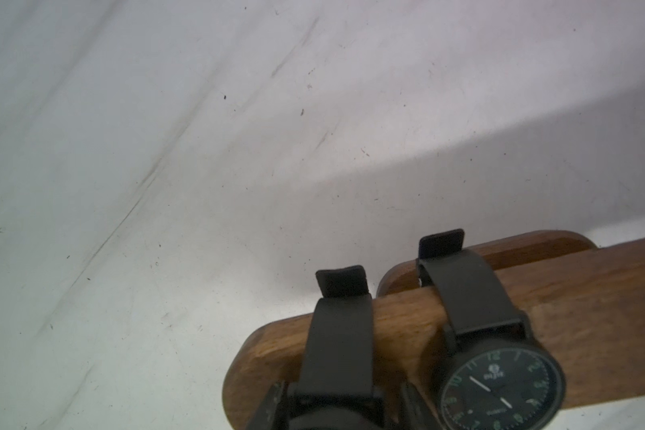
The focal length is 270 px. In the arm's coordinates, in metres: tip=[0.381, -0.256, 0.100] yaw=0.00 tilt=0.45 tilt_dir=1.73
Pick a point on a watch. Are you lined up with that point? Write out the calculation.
Watch: at (497, 378)
Where the gripper would land: (338, 395)
Offset right in the image ≈ 0.047 m
Offset up in the image ≈ 0.013 m
Image right, in the arm's axes = (cos(yaw), sin(yaw)) = (cos(0.00), sin(0.00)) = (1.000, 0.000)
Image up, in the arm's axes = (-sin(yaw), cos(yaw)) = (0.000, 1.000)
Move = offset right * image right + offset up * image up = 0.047 * (1.000, 0.000) + 0.013 * (0.000, 1.000) = (0.047, 0.013) m
Goal = tip + move = (0.381, -0.256) + (0.047, 0.013) = (0.428, -0.243) m
Length of the move = sqrt(0.047^2 + 0.013^2) = 0.049 m
Lined up (within 0.02 m)? 0.049 >= 0.02, so no
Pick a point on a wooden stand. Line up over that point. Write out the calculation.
Wooden stand: at (615, 305)
Where the gripper would land: (338, 395)
Offset right in the image ≈ 0.085 m
Offset up in the image ≈ 0.032 m
Image right, in the arm's axes = (cos(yaw), sin(yaw)) = (cos(0.00), sin(0.00)) = (1.000, 0.000)
Image up, in the arm's axes = (-sin(yaw), cos(yaw)) = (0.000, 1.000)
Move = offset right * image right + offset up * image up = 0.085 * (1.000, 0.000) + 0.032 * (0.000, 1.000) = (0.085, 0.032) m
Goal = tip + move = (0.381, -0.256) + (0.085, 0.032) = (0.466, -0.224) m
Length of the move = sqrt(0.085^2 + 0.032^2) = 0.091 m
Lined up already (within 0.02 m)? 0.091 >= 0.02, so no
